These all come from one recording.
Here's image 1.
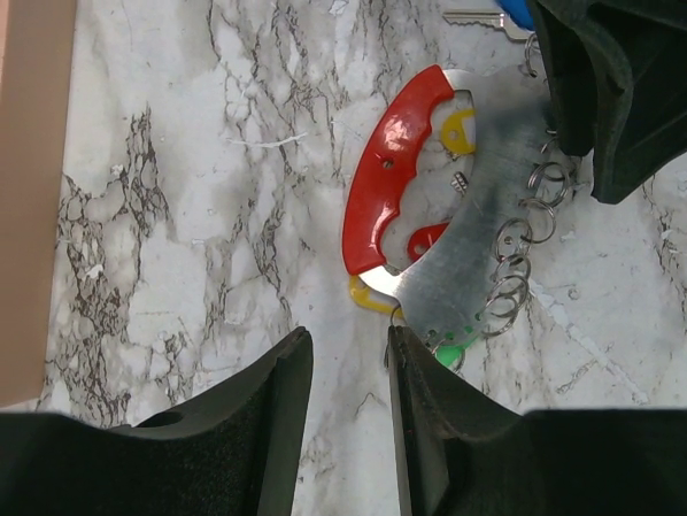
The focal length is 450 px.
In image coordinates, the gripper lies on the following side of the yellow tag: left.
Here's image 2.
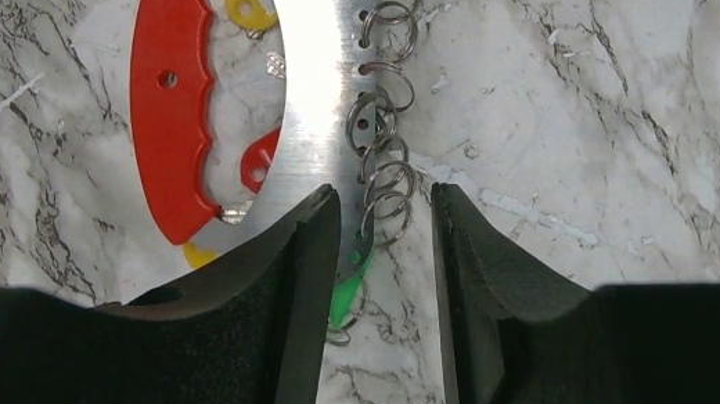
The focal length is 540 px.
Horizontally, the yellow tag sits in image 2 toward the left.
